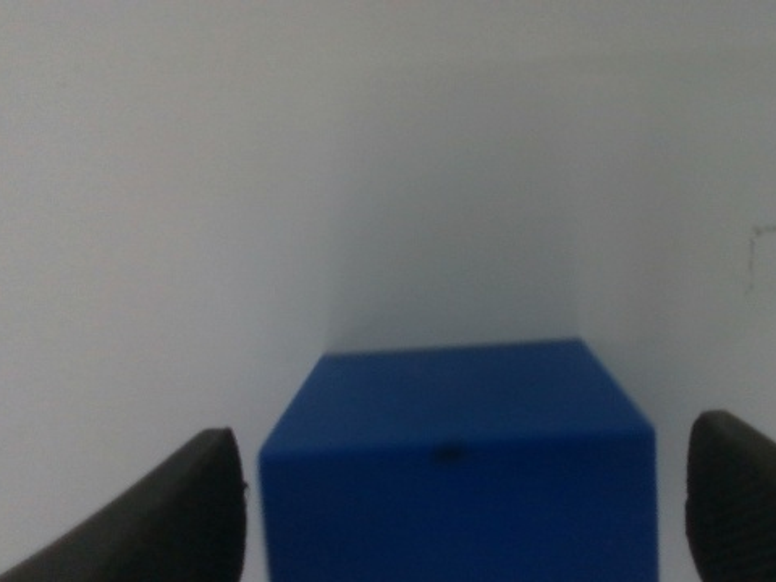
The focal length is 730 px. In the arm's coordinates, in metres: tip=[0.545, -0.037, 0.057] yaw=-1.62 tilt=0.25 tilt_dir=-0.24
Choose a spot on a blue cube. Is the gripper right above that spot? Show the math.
Blue cube: at (456, 469)
Where the gripper would land: (471, 481)
Offset right in the picture ≈ -0.002 m
Offset up in the picture ≈ 0.007 m
Picture right, in the arm's axes = (cos(yaw), sin(yaw)) = (cos(-1.62), sin(-1.62)) = (-0.049, -0.999)
Picture up, in the arm's axes = (-sin(yaw), cos(yaw)) = (0.999, -0.049)
Move = offset right * picture right + offset up * picture up = -0.002 * (-0.049, -0.999) + 0.007 * (0.999, -0.049) = (0.007, 0.002) m
Goal = tip + move = (0.545, -0.037) + (0.007, 0.002) = (0.552, -0.035) m
Length of the move = sqrt(0.007^2 + 0.002^2) = 0.007 m
Lined up (within 0.02 m)? 0.007 < 0.02, so yes
